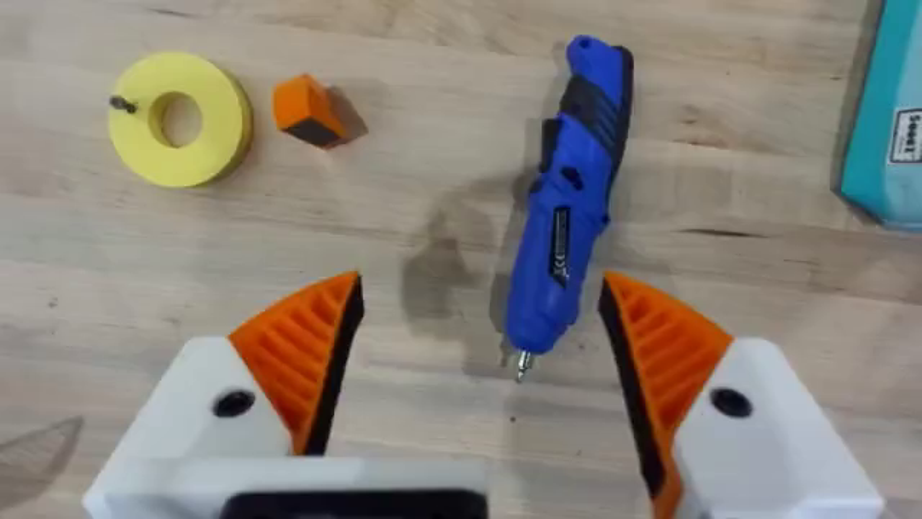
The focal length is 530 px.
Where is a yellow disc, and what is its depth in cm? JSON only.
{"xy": [167, 74], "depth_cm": 34.6}
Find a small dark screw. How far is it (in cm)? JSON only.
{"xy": [120, 103], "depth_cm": 33.4}
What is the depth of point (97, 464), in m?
0.383
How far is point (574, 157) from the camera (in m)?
0.329
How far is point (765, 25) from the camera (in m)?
0.361
